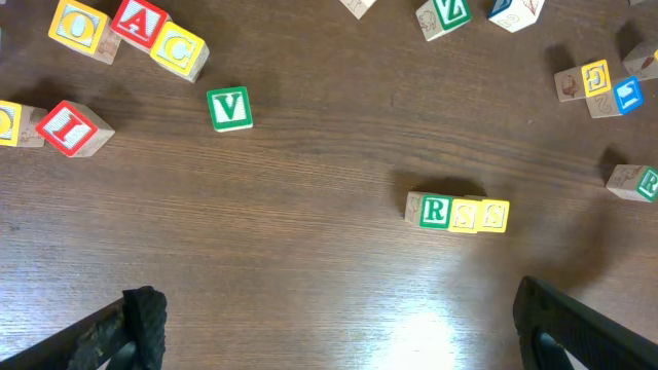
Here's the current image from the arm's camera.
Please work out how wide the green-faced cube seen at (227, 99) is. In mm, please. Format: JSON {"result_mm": 30}
